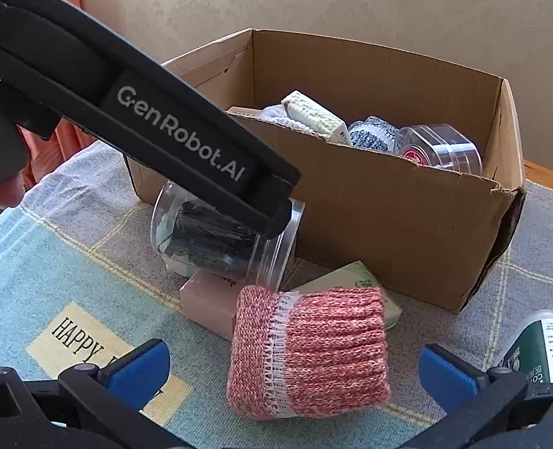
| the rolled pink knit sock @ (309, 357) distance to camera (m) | 0.16 |
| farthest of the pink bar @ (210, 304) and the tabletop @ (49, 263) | tabletop |
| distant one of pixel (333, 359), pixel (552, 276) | pixel (552, 276) |
